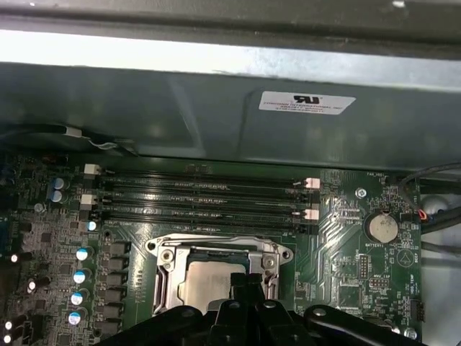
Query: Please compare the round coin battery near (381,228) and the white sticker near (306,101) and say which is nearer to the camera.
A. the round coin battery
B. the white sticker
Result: B.
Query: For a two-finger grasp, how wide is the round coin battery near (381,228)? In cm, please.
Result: 2.3 centimeters.
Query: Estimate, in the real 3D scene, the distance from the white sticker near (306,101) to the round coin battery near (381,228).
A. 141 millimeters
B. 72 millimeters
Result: A.
